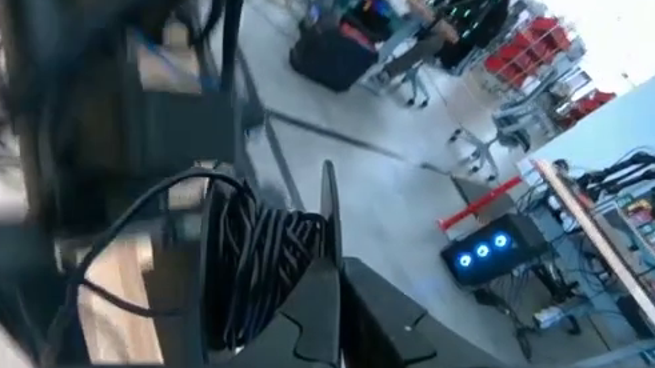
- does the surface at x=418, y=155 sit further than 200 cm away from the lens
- yes
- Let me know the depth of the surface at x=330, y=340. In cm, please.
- The surface at x=330, y=340 sits about 6.2 cm away.
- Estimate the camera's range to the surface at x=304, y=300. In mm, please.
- It's 75 mm away.
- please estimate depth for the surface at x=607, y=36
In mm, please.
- Its depth is about 4414 mm.
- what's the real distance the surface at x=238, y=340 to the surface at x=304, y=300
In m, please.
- About 0.054 m, straight-line.
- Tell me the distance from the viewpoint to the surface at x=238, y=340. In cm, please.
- 11.8 cm from the camera.
